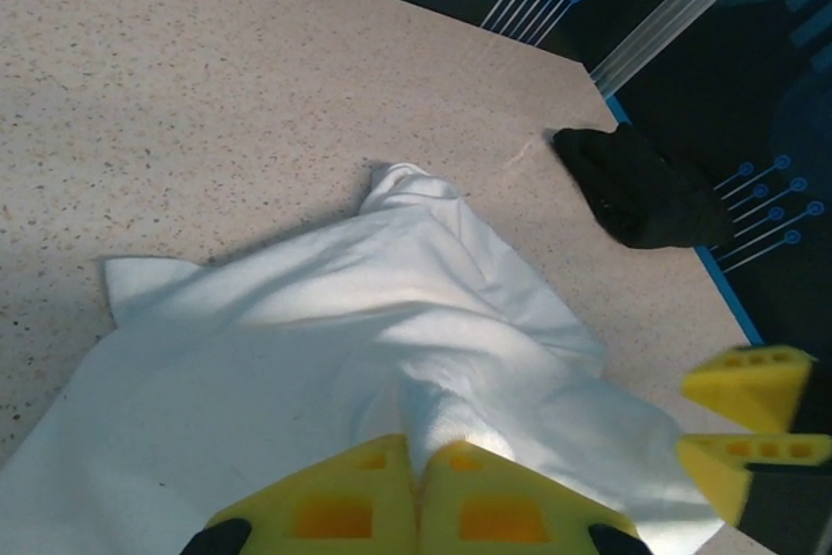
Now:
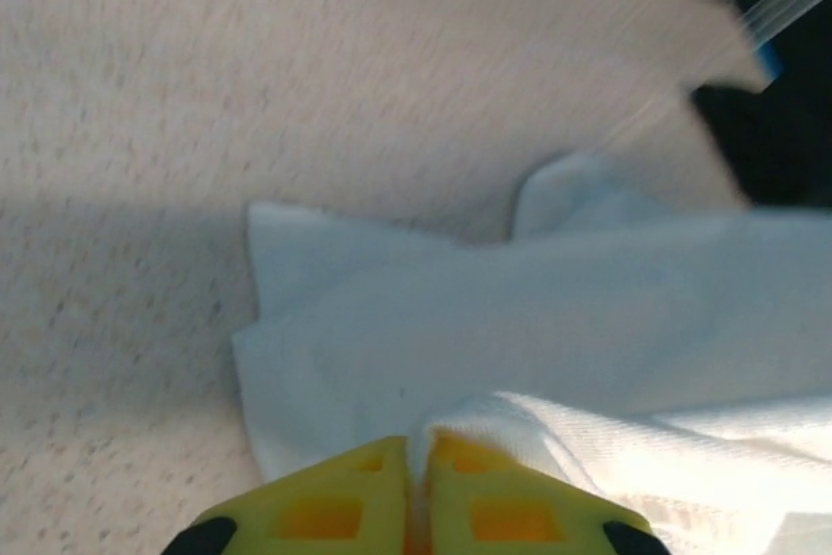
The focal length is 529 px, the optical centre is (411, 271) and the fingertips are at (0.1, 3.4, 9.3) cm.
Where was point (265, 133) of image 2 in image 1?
[147, 192]
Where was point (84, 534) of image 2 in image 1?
out of view
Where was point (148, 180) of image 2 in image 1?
[25, 244]
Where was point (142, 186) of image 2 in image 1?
[19, 250]
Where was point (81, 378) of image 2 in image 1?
out of view
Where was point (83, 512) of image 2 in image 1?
out of view
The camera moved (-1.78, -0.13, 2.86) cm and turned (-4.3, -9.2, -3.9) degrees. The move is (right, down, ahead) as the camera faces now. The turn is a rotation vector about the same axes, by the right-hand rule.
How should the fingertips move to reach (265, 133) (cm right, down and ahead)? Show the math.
In image 1: (147, 192)
Lens distortion: small, but there's too little parallax to triangulate reliably
Depth ≈ 30.4 cm
Right of the camera = (x - centre x) * depth / focal length = (265 - 411) * 30.4 / 529 = -8.4 cm
Down from the camera = (y - centre y) * depth / focal length = (133 - 271) * 30.4 / 529 = -7.9 cm
Offset = (right, down, depth) - fingertips = (-8.4, -7.9, 30.4) - (0.1, 3.4, 9.3) = (-8.5, -11.3, 21.1) cm
Between the fingers? no
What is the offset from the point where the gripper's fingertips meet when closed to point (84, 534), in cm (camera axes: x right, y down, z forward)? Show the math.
In image 1: out of view, so can't triangulate
Depth ≈ 19.7 cm
Right of the camera ≈ -12.4 cm
Down from the camera ≈ 9.9 cm
Offset = (right, down, depth) - fingertips = (-12.4, 9.9, 19.7) - (0.1, 3.4, 9.3) = (-12.5, 6.5, 10.4) cm
Between the fingers? no
